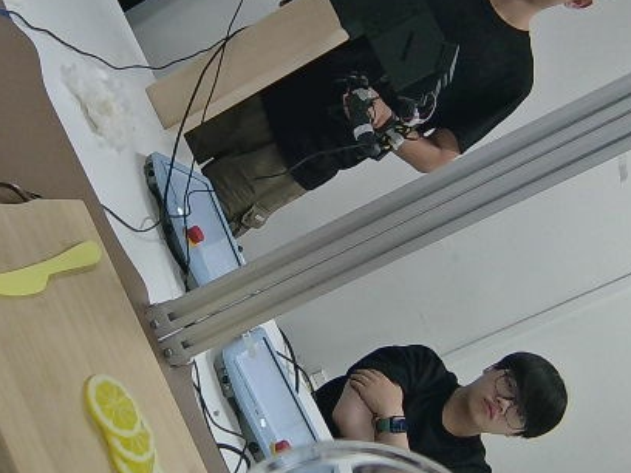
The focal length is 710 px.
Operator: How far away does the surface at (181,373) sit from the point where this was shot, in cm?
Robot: 74.2
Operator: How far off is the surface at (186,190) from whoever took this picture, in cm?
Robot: 122.4
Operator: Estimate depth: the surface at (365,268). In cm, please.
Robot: 69.3
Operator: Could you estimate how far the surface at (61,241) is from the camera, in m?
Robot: 0.630
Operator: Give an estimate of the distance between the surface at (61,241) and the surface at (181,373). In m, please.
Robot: 0.199
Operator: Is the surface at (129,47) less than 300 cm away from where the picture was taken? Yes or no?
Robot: yes
